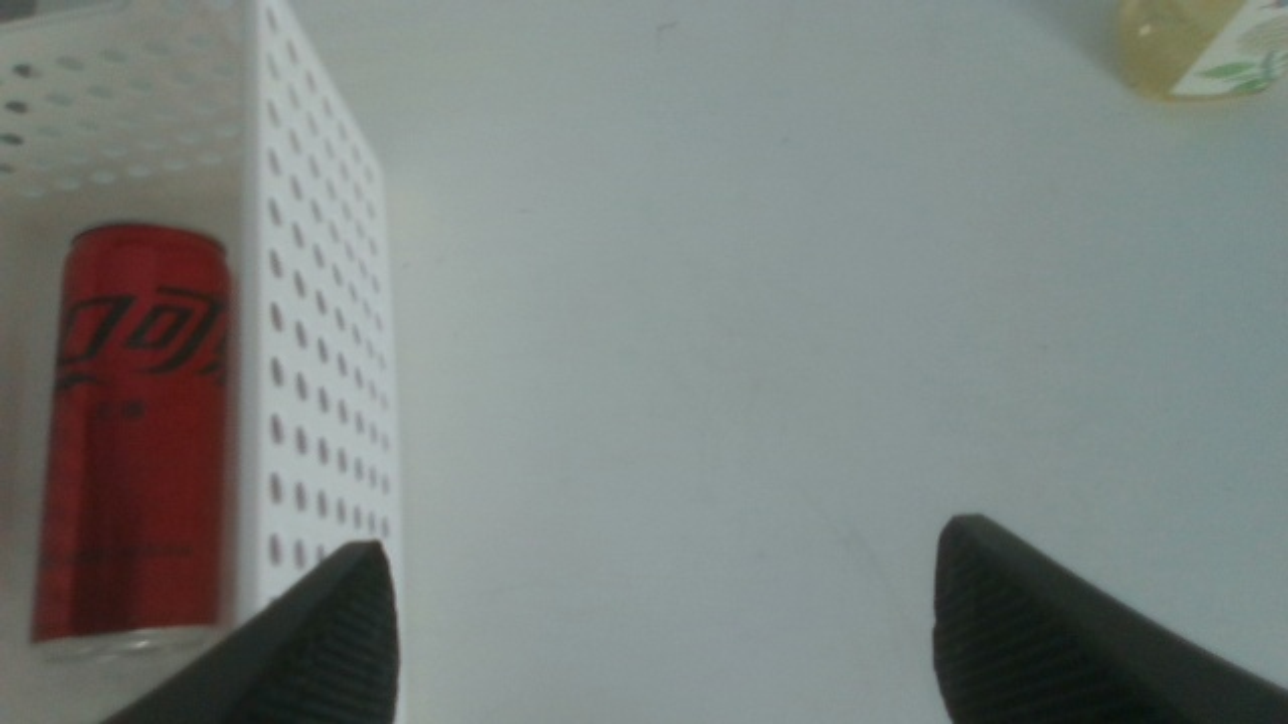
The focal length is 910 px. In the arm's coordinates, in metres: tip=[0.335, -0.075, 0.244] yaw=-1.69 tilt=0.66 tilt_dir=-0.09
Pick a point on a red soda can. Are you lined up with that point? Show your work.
Red soda can: at (139, 431)
Where the gripper would land if lowered straight down: (678, 623)
Error right in the picture ≈ -0.172 m
Error up in the picture ≈ 0.064 m
Picture right, in the arm's axes = (cos(yaw), sin(yaw)) = (cos(-1.69), sin(-1.69)) = (-0.119, -0.993)
Picture up, in the arm's axes = (-sin(yaw), cos(yaw)) = (0.993, -0.119)
Move = error right × picture right + error up × picture up = -0.172 × (-0.119, -0.993) + 0.064 × (0.993, -0.119) = (0.084, 0.163) m
Goal = tip + move = (0.335, -0.075) + (0.084, 0.163) = (0.419, 0.088) m
Distance to move = √(0.084² + 0.163²) = 0.183 m
Lined up (within 0.02 m)? 0.183 ≥ 0.02, so no
